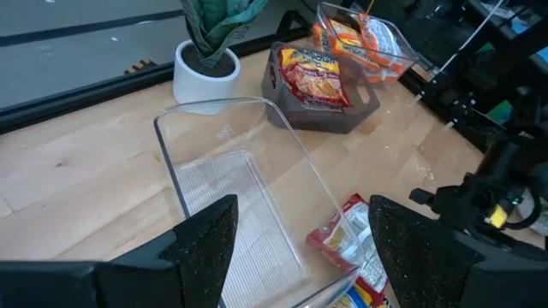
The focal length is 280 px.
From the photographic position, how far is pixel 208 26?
0.36m

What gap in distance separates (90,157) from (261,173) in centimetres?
22.5

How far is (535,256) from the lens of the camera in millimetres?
328

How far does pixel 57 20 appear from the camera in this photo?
154.8 cm

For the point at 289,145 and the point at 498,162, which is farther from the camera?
the point at 289,145

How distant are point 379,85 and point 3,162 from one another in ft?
2.33

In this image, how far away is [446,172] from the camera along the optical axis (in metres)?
0.60

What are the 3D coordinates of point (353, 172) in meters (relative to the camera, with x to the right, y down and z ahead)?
(0.138, 0.028, 0.499)

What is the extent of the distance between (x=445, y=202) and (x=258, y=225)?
0.821 ft

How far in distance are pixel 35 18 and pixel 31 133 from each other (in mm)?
1715

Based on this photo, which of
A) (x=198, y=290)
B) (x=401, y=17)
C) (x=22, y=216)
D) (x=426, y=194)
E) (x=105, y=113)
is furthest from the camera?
(x=401, y=17)

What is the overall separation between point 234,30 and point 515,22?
117.3 centimetres

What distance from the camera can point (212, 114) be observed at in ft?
1.44

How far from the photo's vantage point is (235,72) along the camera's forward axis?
0.42m

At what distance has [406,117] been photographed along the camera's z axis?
0.67m

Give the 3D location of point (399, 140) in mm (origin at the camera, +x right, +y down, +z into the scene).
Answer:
(269, -35, 606)

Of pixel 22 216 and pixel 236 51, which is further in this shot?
pixel 236 51

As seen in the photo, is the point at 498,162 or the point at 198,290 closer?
the point at 198,290

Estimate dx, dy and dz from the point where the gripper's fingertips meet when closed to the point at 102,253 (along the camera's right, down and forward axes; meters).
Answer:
(-0.195, 0.084, 0.182)

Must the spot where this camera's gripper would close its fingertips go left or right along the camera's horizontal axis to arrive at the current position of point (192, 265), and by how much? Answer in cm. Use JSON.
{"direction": "left", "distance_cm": 3.0}

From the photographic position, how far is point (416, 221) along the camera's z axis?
3.14 inches

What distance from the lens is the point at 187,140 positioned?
406mm

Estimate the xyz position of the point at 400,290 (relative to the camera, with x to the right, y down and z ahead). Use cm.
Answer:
(3.8, 4.1, 8.4)

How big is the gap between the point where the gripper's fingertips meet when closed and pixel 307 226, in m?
0.31

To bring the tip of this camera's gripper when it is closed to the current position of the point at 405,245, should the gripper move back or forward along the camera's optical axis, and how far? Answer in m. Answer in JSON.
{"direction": "back", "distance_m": 0.030}

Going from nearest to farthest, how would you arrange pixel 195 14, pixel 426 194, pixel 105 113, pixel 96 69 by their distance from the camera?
pixel 195 14 < pixel 105 113 < pixel 426 194 < pixel 96 69

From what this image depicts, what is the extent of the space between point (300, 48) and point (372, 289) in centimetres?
40.9
